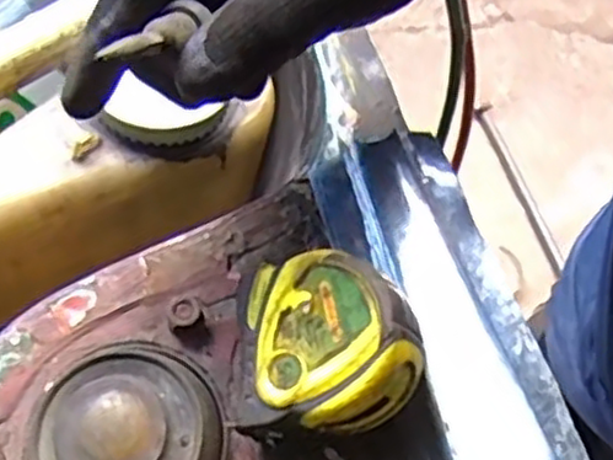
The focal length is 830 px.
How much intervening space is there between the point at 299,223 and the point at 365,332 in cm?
9.4

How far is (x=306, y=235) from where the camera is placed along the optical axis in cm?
37.2

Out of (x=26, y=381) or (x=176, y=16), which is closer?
(x=176, y=16)

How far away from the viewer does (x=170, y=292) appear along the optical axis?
0.356m

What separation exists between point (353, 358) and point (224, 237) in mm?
105

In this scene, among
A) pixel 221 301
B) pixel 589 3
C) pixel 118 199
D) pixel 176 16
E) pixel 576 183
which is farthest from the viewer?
pixel 589 3

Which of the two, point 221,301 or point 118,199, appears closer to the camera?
point 221,301

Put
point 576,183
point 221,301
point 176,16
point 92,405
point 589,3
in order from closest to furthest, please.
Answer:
point 176,16 → point 92,405 → point 221,301 → point 576,183 → point 589,3

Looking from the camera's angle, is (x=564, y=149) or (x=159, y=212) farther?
(x=564, y=149)

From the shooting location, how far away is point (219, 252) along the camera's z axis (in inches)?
14.46

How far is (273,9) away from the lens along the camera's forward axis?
0.895ft

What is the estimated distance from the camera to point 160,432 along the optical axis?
302 millimetres

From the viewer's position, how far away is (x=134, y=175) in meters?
0.393

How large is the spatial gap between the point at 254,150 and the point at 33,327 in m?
0.143

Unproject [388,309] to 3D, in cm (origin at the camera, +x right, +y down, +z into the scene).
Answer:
(2.9, 2.8, 29.4)

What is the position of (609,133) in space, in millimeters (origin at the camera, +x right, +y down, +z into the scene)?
(657, -209, 1826)

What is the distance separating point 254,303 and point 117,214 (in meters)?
0.113

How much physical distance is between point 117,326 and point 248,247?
6.6 cm

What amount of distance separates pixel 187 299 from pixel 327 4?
139 mm

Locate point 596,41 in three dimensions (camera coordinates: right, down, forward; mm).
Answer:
(750, -488, 2179)

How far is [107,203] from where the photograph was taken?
0.391m

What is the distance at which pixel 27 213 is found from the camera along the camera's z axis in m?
0.369

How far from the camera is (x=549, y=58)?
210.9 centimetres
